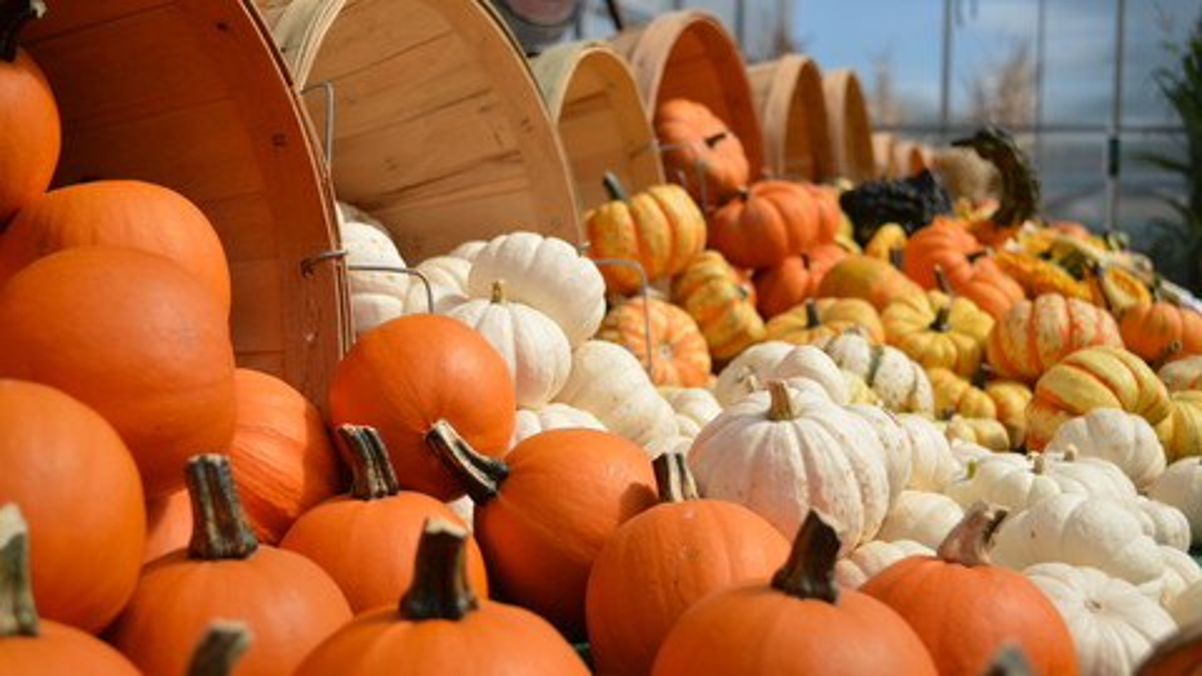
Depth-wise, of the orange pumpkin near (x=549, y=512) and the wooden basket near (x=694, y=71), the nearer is the orange pumpkin.
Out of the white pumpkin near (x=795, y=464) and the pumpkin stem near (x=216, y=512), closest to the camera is the pumpkin stem.
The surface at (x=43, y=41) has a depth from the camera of 71.6 cm.
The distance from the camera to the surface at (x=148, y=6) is 70.2 cm.
